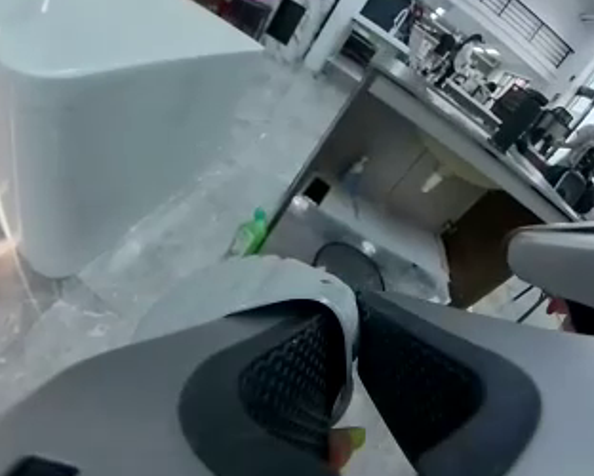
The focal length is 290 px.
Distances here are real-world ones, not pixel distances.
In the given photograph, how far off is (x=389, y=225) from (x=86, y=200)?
1.034 meters

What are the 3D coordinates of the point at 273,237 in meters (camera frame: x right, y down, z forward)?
(-0.093, -0.002, 1.159)

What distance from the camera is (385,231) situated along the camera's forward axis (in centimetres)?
114.8

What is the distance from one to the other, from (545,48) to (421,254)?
25.538ft

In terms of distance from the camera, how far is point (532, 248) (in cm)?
11.3

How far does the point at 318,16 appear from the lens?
2259 millimetres

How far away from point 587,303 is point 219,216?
109.4 centimetres

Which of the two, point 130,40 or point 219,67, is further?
point 219,67

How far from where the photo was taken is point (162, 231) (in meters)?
0.946

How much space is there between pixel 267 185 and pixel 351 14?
2.339 metres

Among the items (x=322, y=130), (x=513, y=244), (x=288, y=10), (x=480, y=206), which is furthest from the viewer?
(x=288, y=10)

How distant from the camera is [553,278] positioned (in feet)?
0.340

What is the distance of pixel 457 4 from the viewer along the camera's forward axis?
443.7 cm

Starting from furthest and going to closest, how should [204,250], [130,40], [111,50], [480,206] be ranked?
1. [480,206]
2. [204,250]
3. [130,40]
4. [111,50]

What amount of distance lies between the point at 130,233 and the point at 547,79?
879.3 centimetres

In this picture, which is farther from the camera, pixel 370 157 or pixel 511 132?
pixel 370 157

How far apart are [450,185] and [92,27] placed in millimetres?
1324

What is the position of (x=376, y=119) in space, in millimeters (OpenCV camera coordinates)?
(306, -461, 1031)

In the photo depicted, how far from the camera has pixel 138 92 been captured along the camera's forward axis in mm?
494

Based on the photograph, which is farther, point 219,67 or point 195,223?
point 195,223

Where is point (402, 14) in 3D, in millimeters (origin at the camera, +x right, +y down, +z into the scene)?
(1082, -2344, 2292)

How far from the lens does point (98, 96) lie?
1.360 feet

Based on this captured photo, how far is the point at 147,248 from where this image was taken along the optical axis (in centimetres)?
88.9
